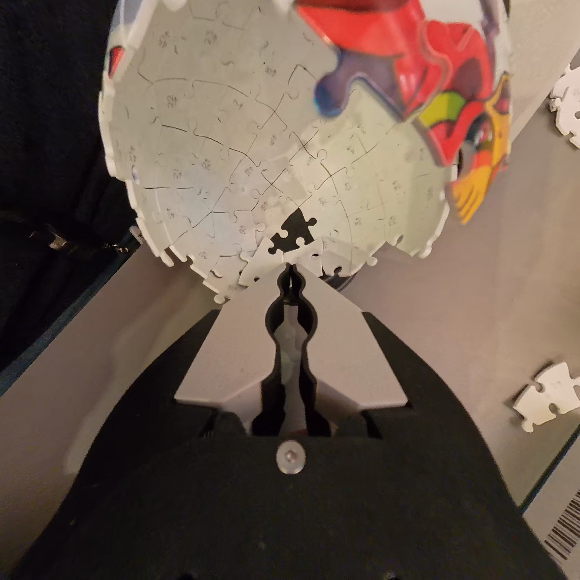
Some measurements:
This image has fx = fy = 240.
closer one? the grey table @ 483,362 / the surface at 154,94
the surface at 154,94

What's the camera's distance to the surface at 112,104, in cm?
around 5.9 centimeters

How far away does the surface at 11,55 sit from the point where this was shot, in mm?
around 107 millimeters

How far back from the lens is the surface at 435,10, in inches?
around 1.4 inches

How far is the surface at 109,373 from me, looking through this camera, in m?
around 0.161 meters

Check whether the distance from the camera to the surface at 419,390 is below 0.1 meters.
yes

